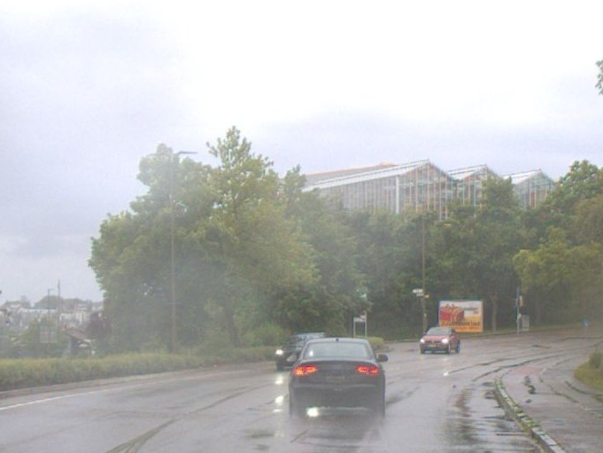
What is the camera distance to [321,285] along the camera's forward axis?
248ft

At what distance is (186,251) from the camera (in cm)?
5813

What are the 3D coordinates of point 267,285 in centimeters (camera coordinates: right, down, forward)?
(-162, 267, 6881)

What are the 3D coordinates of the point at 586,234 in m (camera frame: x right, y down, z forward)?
(10.50, 0.29, 52.47)

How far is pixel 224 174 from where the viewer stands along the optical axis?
62.9m

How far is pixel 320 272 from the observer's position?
68236 mm

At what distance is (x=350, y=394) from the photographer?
2464cm

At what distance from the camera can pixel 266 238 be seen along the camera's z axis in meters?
63.1

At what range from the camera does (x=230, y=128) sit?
6408 centimetres

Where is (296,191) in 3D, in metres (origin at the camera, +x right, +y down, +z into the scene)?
(-0.26, -1.74, 77.56)

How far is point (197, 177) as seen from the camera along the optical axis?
59901mm

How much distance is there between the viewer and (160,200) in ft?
196
